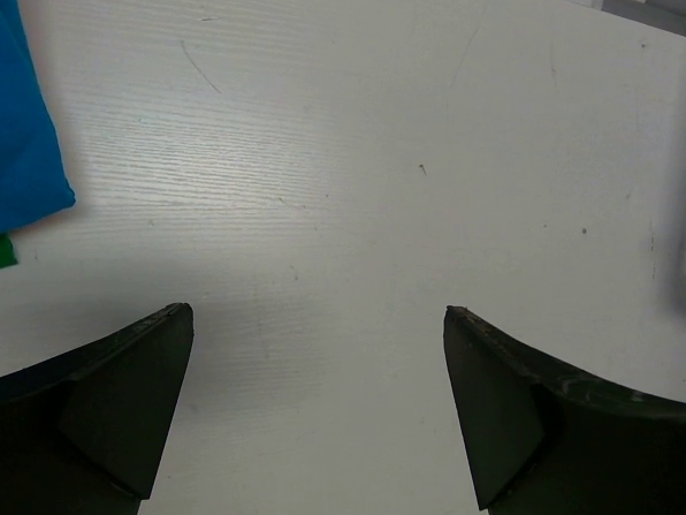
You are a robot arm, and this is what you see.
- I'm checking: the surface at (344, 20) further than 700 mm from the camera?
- No
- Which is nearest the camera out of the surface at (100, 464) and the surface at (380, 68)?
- The surface at (100, 464) is nearer the lens.
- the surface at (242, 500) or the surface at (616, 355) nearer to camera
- Looks like the surface at (242, 500).
